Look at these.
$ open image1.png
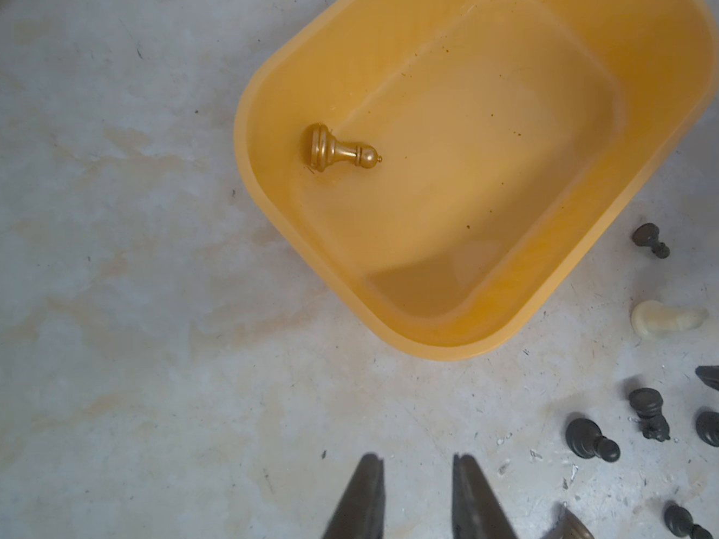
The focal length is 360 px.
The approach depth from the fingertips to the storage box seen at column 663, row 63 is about 18.2 centimeters.
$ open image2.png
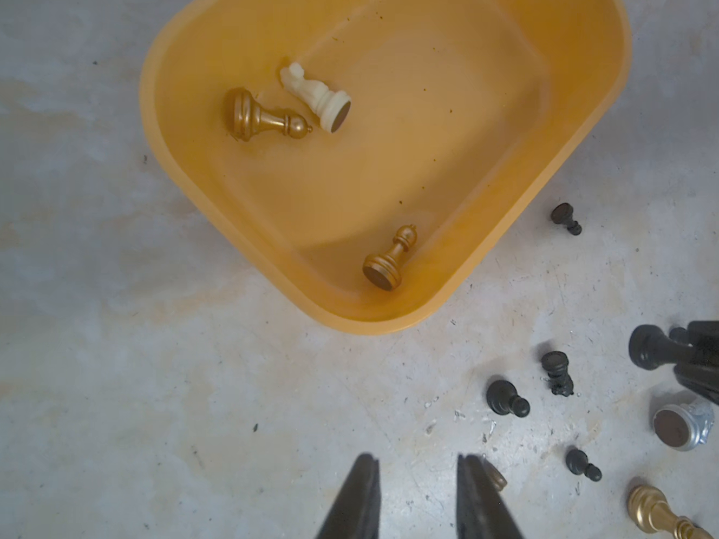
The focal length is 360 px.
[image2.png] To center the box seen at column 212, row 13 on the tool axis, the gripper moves 8.4 centimeters to the left and 10.4 centimeters up.
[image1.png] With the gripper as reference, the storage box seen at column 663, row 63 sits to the right.
